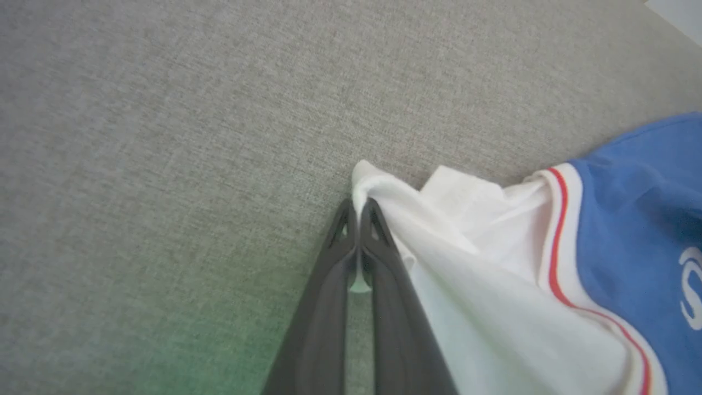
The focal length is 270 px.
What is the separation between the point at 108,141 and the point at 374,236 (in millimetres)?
98

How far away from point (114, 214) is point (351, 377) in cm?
9.7

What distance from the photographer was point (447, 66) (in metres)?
0.127

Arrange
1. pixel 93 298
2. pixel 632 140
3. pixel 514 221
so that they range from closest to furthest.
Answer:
pixel 93 298 → pixel 514 221 → pixel 632 140

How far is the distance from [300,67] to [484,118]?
86 millimetres

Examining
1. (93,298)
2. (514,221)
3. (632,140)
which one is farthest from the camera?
(632,140)

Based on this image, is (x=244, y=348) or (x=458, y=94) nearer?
(x=244, y=348)

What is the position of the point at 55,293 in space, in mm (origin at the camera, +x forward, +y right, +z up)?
(78, -92, -33)

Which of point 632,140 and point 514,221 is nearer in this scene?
point 514,221

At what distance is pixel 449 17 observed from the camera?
0.450 feet

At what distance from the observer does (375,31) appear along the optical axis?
0.408 feet

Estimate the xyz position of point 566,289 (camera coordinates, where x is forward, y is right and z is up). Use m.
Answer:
(0.109, 0.092, -0.043)

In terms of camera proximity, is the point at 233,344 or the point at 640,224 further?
the point at 640,224

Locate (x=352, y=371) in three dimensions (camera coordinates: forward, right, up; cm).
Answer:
(9.1, 0.1, -6.4)

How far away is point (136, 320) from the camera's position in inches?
3.18

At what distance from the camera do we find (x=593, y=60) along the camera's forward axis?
0.155 meters

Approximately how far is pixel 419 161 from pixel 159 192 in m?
0.097

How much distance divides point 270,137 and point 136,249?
5.8cm

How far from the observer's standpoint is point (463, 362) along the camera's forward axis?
96 mm

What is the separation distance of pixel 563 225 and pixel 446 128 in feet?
0.214

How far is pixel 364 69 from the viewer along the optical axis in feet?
0.385

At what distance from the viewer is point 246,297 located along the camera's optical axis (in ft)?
0.289

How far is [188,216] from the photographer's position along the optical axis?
0.090 metres
